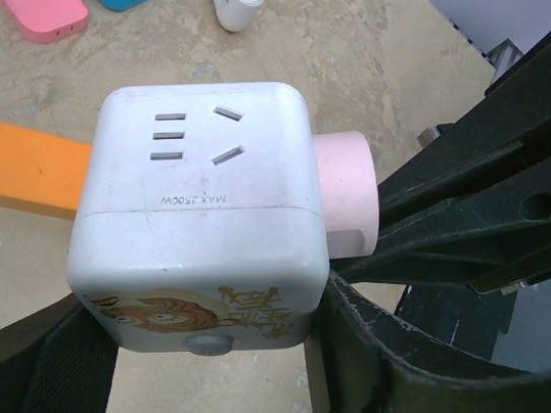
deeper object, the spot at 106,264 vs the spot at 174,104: the spot at 174,104
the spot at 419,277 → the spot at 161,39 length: 323 mm
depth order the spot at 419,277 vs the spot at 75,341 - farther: the spot at 419,277
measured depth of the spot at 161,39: 390 mm
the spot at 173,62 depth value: 389 mm
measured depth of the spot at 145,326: 109 mm
